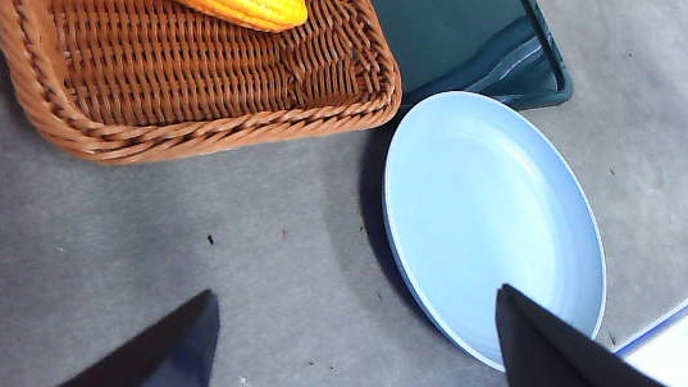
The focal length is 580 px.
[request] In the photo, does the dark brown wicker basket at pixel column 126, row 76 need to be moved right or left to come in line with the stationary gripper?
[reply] right
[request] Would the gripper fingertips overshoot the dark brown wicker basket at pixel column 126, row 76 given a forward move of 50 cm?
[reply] yes
